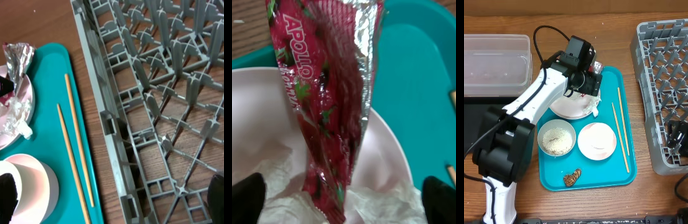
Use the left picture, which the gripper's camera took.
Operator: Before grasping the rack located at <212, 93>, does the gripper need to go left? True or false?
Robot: false
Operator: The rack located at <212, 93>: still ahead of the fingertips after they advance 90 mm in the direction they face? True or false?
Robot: true
